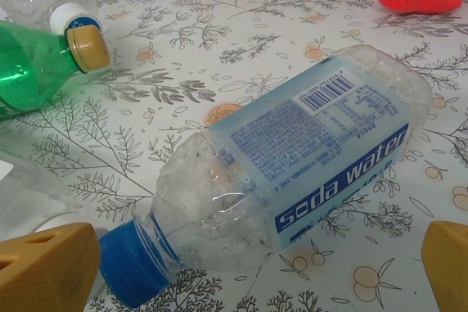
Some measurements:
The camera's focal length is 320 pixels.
1. If the gripper moved left, as seen from its wrist camera, would that carry it toward the green bottle at (37, 61)?
yes
2. Using a camera frame where z increases straight out from the lens, is the z value of the blue cap at (131, 273) larger than that of the green bottle at (37, 61)?
no
3. An arrow in the image starts at the blue cap at (131, 273) and ends at the green bottle at (37, 61). Ignoring vertical movement, which way does it point, left or right?
left
4. The blue cap at (131, 273) would vanish from the frame earliest under a pan in which direction, right or left?
right
